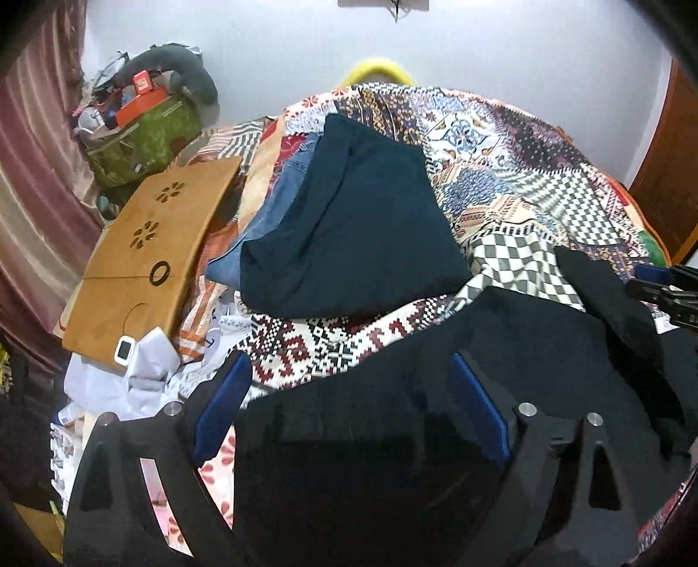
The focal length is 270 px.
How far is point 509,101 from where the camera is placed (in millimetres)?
1054

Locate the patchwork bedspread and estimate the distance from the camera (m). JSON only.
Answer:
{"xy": [524, 183], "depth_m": 0.368}

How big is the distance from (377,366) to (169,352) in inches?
11.44

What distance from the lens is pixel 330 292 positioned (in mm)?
288

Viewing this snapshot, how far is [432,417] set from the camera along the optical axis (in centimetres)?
15.1

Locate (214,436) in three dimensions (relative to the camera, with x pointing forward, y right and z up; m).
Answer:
(0.069, -0.045, -0.051)

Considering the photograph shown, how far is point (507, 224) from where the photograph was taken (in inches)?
10.86

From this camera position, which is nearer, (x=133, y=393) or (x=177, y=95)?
(x=133, y=393)

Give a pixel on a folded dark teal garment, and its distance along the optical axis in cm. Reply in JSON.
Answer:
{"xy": [354, 218], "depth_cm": 33.5}

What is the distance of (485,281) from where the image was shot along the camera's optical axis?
9.34 inches

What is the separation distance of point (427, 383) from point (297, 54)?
1.450 metres

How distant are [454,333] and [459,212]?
217mm

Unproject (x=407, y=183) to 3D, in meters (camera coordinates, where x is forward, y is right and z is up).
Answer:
(0.387, 0.087, 0.150)

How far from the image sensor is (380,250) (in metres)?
0.313

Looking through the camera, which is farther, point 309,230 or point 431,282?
point 309,230

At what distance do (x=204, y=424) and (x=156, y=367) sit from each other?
1.023 feet

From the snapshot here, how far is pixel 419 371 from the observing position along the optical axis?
6.97 inches

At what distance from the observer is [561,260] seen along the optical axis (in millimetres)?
254

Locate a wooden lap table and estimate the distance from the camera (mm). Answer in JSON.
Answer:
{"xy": [148, 257], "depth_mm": 386}

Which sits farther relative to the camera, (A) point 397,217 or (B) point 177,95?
(B) point 177,95
